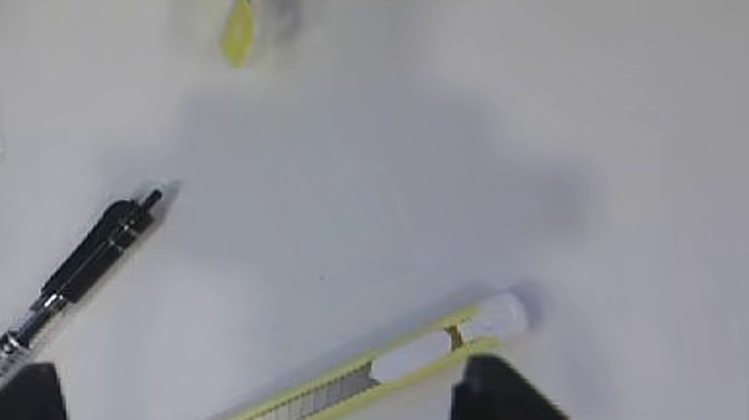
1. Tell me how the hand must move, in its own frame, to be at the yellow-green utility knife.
Right by 37 mm, down by 118 mm, forward by 159 mm
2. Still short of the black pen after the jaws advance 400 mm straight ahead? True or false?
False
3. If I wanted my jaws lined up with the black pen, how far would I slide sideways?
Left by 79 mm
